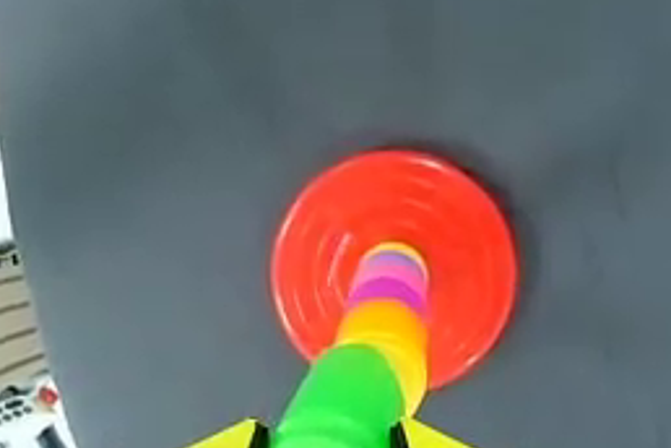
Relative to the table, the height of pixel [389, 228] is 22 mm.
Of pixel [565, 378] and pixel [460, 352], pixel [460, 352] is higher.
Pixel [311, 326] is 22 mm above the table.
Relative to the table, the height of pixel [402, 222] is 22 mm.
